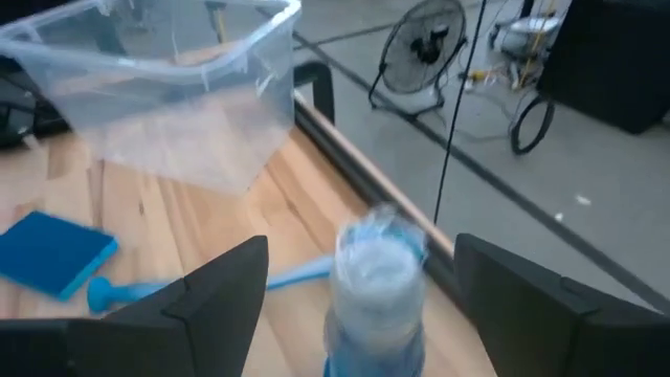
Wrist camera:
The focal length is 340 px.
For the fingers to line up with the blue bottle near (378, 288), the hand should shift 0.3 centimeters right.
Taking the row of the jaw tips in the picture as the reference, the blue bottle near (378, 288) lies below it.
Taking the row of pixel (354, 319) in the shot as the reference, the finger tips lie above it.
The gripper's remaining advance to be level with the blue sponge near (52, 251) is 16.6 centimeters.
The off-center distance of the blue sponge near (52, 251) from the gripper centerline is 26.1 centimeters left.
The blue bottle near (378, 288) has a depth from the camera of 9.8 centimeters.
